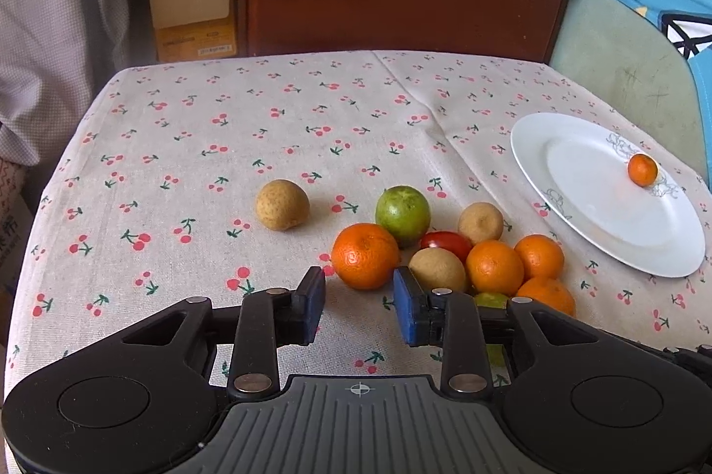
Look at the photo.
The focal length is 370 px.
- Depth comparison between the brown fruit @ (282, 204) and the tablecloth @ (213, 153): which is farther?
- The tablecloth.
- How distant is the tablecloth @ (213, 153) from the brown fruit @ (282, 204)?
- Approximately 8.7 centimetres.
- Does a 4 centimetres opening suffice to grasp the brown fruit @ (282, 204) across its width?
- Yes.
